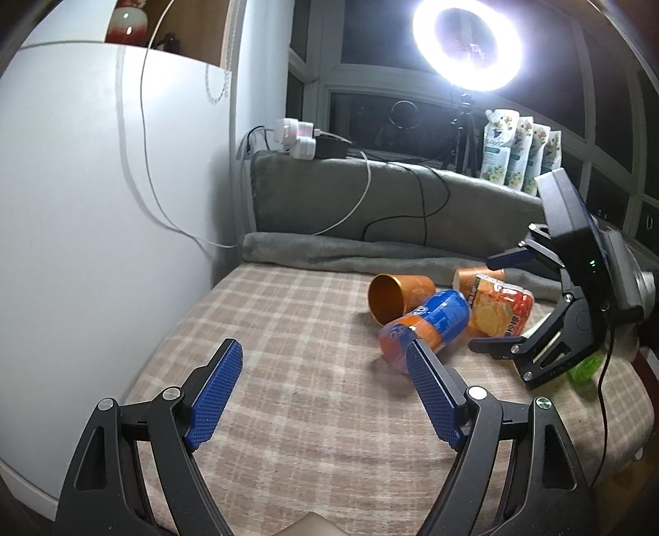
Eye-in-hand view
The camera depth at the surface at 271,478 is 15.4 centimeters.
The estimated depth of the surface at 377,441 from the camera is 19.1 centimeters.
The z-distance from the camera to the surface at 281,229 is 51.0 centimeters.
Looking through the camera, the surface at 226,84 is about 36.7 centimeters away.
Checking the surface at 342,237 against the surface at 169,218, the farther from the camera turns out to be the surface at 342,237.
The 3D distance between the surface at 226,84 and the surface at 342,237 comes to 39.6 centimeters.
The direct distance between the surface at 271,478 and the surface at 309,178 works out to 45.5 centimeters.
A straight line from the surface at 281,229 to the surface at 169,218 would be 23.3 centimeters long.
